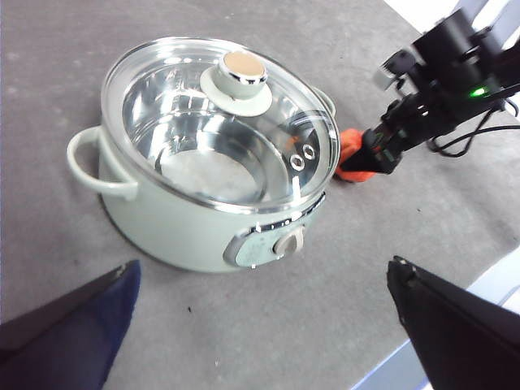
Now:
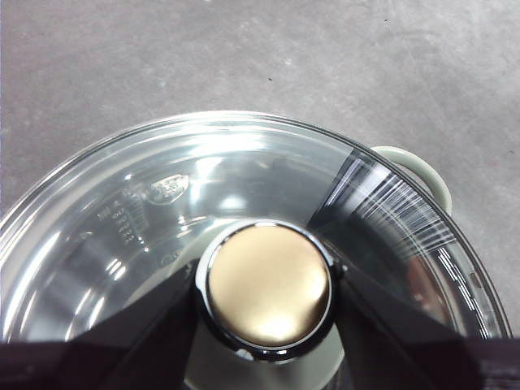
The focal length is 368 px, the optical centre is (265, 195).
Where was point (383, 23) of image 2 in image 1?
[338, 59]
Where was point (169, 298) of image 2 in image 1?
on the gripper
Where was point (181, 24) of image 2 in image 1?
[207, 26]
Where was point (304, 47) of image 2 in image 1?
[283, 58]
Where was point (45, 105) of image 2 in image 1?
[115, 46]
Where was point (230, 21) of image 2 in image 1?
[239, 32]
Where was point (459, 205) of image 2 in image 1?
hidden
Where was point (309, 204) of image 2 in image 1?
hidden
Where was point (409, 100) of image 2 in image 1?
[344, 102]
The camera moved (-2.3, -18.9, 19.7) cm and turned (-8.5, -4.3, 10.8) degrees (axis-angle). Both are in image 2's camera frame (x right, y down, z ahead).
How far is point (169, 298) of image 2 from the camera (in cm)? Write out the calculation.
Same point in image 1: it moves with the camera, so can't triangulate
Estimated depth ≈ 10.1 cm
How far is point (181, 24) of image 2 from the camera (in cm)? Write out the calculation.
Same point in image 1: (207, 26)
Lens distortion: small
Corrected for the turn = (207, 26) rotated by (8.5, 4.3, -10.8) degrees = (193, -30)
Shift in y = -30 - 24 = -54 px
Pixels from centre = -30 - 195 = -225 px
Depth = (focal length · move down - pixels from centre · move ahead) / shift = (368 · (-18.9) - (-225) · 19.7) / (-54) = (-6955.2 - (-4432.5)) / (-54) = -2522.7 / (-54) = 46.7 cm
